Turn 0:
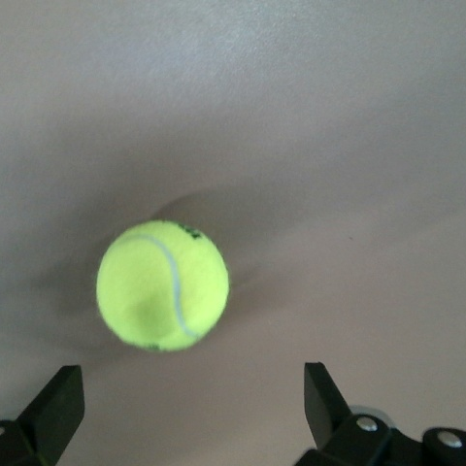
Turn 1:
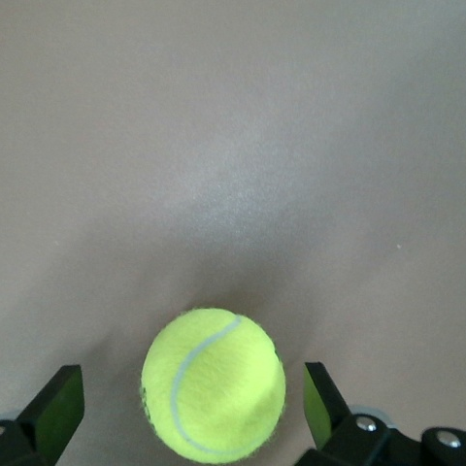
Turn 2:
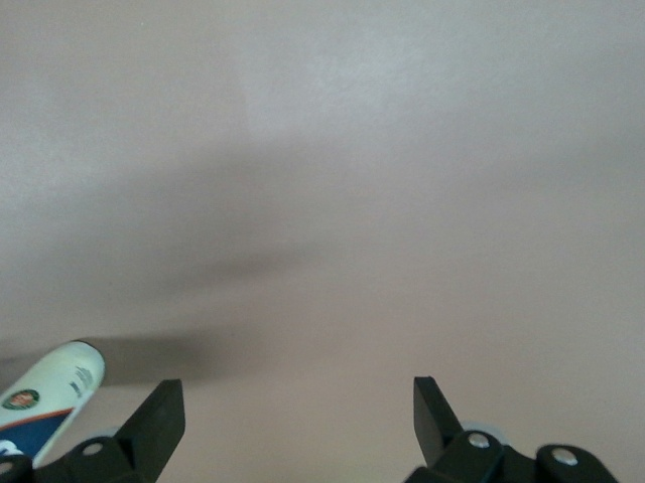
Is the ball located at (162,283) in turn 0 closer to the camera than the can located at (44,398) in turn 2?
yes
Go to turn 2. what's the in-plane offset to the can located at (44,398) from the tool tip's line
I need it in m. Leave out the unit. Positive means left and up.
[+0.280, -0.130]
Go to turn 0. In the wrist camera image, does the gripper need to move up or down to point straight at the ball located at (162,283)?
up
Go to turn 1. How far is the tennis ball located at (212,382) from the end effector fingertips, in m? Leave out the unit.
0.009
